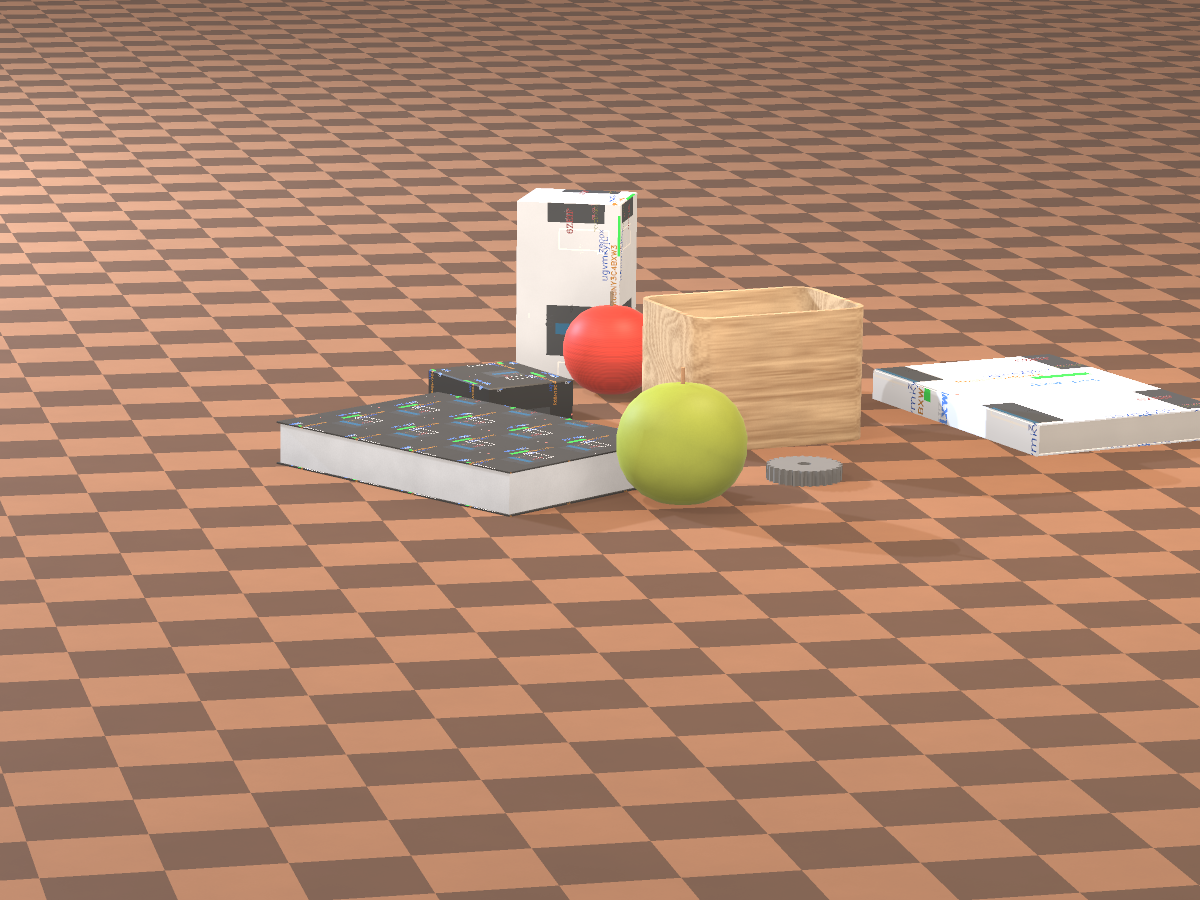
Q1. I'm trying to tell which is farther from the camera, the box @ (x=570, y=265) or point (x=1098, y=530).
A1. box @ (x=570, y=265)

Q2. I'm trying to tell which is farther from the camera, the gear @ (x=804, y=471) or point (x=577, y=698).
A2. gear @ (x=804, y=471)

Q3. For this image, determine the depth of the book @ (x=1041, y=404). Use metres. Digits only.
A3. 2.75

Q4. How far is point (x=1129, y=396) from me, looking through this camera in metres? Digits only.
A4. 2.78

